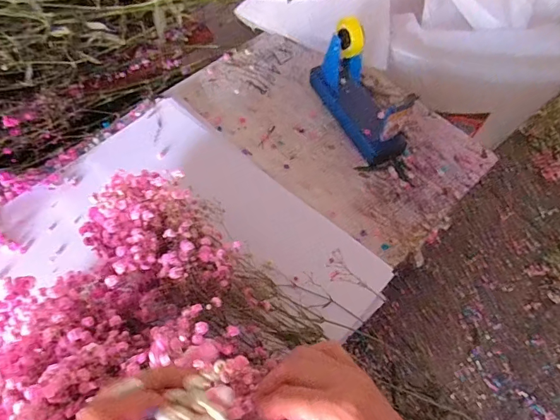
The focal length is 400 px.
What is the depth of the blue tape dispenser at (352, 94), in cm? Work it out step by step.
Edge pixels: (329, 45), (405, 149)
Actual size: about 19.7 cm
Size in the image = sqrt((405 - 329)^2 + (149 - 45)^2) = 129 px
Distance = focal length * actual size / size in the image = 400 * 19.7 / 129 = 61.1 cm
